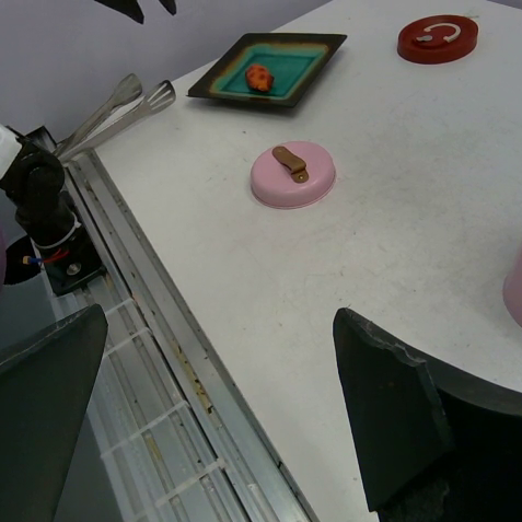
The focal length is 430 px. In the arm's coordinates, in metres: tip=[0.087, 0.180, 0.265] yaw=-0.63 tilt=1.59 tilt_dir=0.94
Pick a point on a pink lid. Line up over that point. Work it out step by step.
Pink lid: at (274, 186)
Where the gripper would land: (302, 492)
Gap right in the image ≈ -0.001 m
Gap up in the image ≈ 0.336 m
Image right, in the arm's axes = (cos(yaw), sin(yaw)) = (cos(-0.63), sin(-0.63)) = (0.808, -0.589)
Image up, in the arm's axes = (-sin(yaw), cos(yaw)) = (0.589, 0.808)
Move = gap right × image right + gap up × image up = -0.001 × (0.808, -0.589) + 0.336 × (0.589, 0.808) = (0.197, 0.272) m
New position = tip + move = (0.087, 0.180) + (0.197, 0.272) = (0.284, 0.452) m
Distance to move = √(0.197² + 0.272²) = 0.336 m
Lined up to begin with (within 0.02 m)? 0.336 ≥ 0.02, so no
